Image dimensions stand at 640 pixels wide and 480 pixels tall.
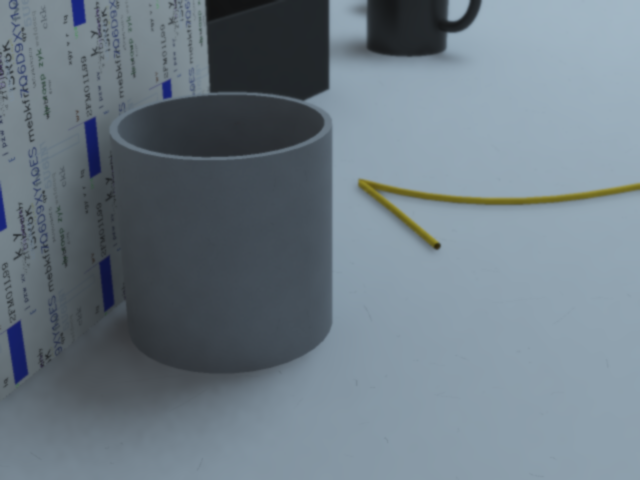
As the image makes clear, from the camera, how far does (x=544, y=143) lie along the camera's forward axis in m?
0.630

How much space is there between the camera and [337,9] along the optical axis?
1.018 meters

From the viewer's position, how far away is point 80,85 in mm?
383

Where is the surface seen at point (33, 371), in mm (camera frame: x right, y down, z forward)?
(-109, 50, 382)

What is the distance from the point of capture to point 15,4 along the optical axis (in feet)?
1.118

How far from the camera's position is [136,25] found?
0.414 meters

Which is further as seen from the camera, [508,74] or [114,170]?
[508,74]

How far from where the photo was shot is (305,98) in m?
0.720

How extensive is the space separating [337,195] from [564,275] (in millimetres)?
144

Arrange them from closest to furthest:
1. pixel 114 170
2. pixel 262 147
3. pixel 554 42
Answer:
pixel 114 170 < pixel 262 147 < pixel 554 42

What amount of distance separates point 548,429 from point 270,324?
10.9 cm

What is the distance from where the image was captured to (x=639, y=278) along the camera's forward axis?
455mm

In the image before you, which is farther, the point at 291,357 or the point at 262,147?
the point at 262,147

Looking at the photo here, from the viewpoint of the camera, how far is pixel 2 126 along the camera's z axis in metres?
0.344

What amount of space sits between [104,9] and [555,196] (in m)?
0.265

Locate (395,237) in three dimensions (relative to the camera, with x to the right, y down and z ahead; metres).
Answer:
(0.038, -0.001, 0.499)

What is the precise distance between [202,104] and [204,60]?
2.32 inches
